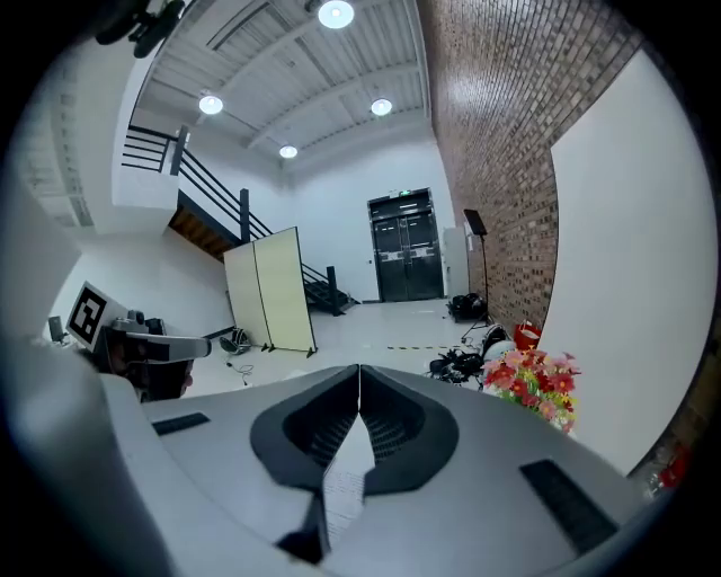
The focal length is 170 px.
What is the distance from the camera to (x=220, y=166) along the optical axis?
10.793ft

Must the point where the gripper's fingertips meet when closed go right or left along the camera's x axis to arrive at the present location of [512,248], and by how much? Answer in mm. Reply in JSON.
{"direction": "right", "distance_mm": 1699}

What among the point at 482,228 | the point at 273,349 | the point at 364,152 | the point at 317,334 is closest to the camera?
the point at 482,228

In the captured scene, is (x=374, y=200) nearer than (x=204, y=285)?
No

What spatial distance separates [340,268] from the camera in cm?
557.2

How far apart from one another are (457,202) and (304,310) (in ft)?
13.428

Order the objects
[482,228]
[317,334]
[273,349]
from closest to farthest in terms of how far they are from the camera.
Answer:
[482,228], [273,349], [317,334]

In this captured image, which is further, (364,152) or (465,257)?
(364,152)

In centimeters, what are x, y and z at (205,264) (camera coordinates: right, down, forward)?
(-373.7, -48.8, 325.3)

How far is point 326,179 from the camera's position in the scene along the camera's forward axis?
210.20 inches

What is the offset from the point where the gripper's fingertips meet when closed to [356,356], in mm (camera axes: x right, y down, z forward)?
(-39, 903, 2029)

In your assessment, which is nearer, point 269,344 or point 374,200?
point 269,344

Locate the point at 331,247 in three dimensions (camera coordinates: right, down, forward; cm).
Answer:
(-95.1, -124.8, 558.3)

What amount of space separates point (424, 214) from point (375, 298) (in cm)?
293.4

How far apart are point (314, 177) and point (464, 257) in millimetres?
5552

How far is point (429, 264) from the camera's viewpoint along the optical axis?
472.2cm

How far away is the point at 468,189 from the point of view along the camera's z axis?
261.0cm

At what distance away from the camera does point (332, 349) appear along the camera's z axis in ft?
7.920

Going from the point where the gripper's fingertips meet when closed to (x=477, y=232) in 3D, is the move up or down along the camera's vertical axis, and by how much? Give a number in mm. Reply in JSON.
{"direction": "up", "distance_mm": 720}

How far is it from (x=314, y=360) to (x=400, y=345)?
1208 mm

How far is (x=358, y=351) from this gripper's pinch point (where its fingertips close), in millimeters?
2359

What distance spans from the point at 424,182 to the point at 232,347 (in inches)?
237.35

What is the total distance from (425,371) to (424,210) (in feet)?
14.590

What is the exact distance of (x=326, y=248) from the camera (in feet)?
18.520

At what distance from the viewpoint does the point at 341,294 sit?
17.677ft

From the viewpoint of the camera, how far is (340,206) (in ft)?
17.426

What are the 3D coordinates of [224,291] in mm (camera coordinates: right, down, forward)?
(-3467, 178, 3673)
